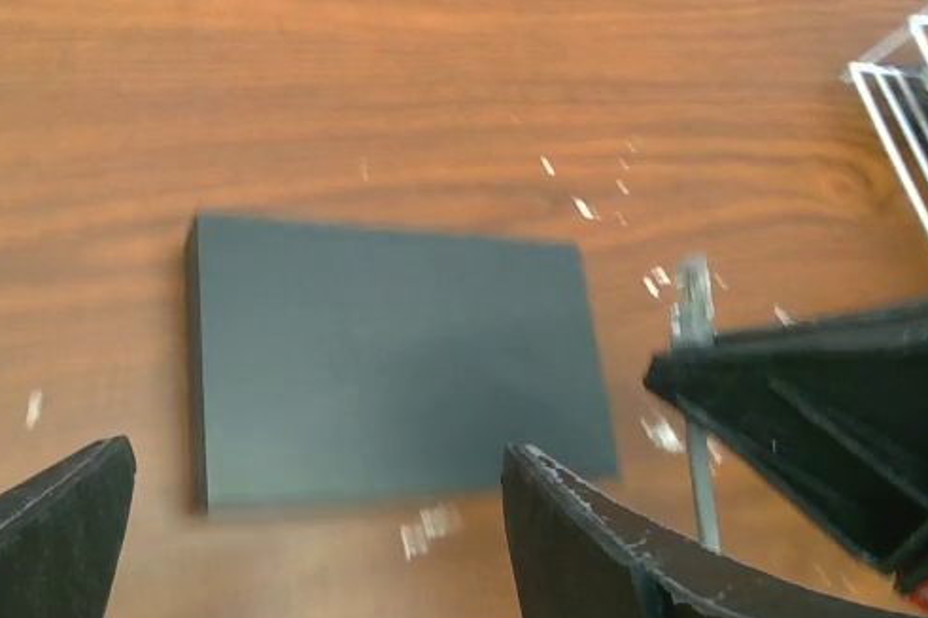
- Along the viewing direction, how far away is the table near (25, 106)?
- 26.1 centimeters
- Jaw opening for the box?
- 9.7 centimeters
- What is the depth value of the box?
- 25.8 centimeters
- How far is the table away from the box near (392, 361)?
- 15.9 centimeters
